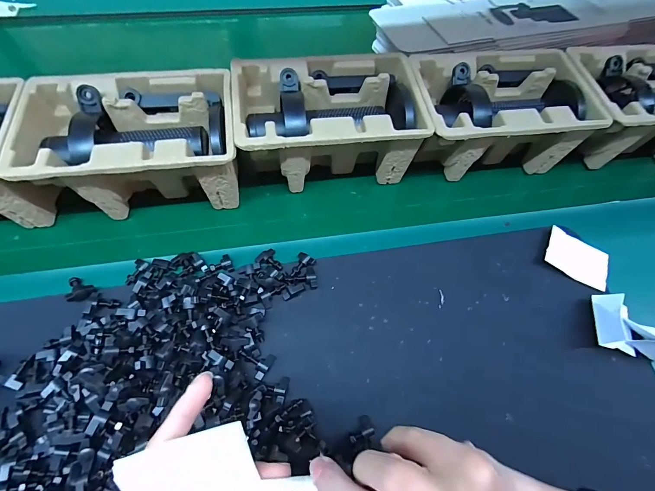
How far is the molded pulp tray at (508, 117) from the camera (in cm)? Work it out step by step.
Edge pixels: (434, 131), (613, 119)
Real size ~ 24.9 cm
Apparent size = sqrt((613 - 434)**2 + (131 - 119)**2) = 179 px
Focal length ~ 340 px
Distance = focal length * real size / apparent size = 340 * 24.9 / 179 = 47.3 cm
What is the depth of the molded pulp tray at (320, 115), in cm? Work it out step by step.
Edge pixels: (233, 125), (433, 127)
Real size ~ 26.8 cm
Apparent size = sqrt((433 - 233)**2 + (127 - 125)**2) = 200 px
Distance = focal length * real size / apparent size = 340 * 26.8 / 200 = 45.6 cm
